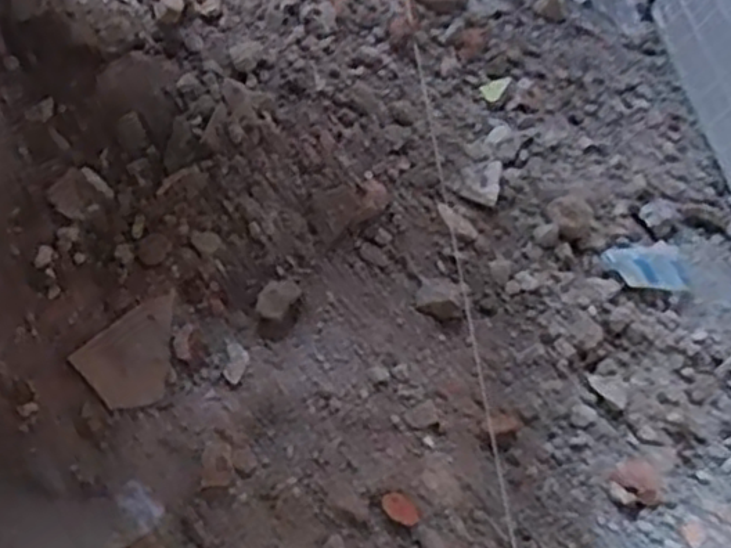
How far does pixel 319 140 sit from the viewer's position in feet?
2.01

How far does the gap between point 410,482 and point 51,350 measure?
9.66 inches

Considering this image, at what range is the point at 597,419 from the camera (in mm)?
581

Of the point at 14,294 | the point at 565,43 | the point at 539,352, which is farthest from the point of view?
the point at 565,43

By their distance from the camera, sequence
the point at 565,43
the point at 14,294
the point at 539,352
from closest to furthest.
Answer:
the point at 14,294, the point at 539,352, the point at 565,43

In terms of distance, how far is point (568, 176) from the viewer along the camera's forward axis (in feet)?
2.23

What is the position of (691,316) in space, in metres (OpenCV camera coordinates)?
(0.218, 0.032, 0.629)

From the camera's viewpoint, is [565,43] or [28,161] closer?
[28,161]

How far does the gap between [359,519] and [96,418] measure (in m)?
0.18

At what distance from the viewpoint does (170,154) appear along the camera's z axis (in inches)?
23.42

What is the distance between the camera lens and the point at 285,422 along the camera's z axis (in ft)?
1.75

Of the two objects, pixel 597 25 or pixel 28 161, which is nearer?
pixel 28 161

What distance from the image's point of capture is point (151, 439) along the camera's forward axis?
517 millimetres

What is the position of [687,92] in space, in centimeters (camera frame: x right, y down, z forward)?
(23.8, -13.6, 71.3)

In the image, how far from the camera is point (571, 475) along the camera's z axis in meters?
0.56

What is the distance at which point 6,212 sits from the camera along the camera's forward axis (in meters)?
0.56

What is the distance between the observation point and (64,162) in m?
0.58

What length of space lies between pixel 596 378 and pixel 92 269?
0.35 meters

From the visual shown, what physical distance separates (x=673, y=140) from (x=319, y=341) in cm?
32.0

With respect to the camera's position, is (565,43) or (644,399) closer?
(644,399)

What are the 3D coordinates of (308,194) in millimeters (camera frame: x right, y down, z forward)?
(-43, -55, 601)

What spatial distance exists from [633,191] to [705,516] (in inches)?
9.39

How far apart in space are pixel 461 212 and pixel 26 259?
0.31 meters
